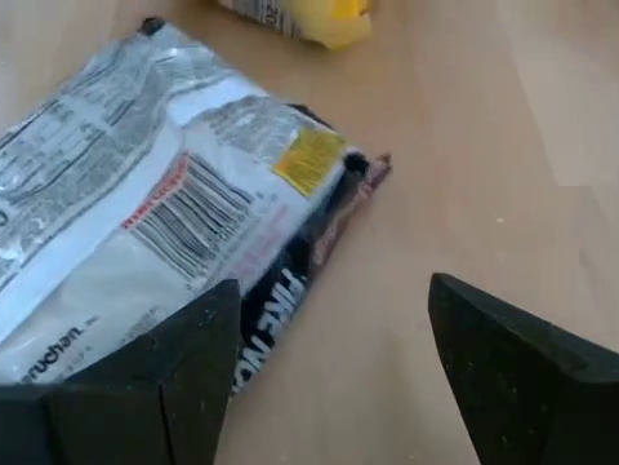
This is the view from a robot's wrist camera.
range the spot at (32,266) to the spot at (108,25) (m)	0.133
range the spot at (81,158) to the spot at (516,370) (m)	0.118
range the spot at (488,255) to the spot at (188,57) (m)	0.119
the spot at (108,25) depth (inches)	7.2
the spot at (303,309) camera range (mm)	131
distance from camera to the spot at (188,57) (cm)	13.9
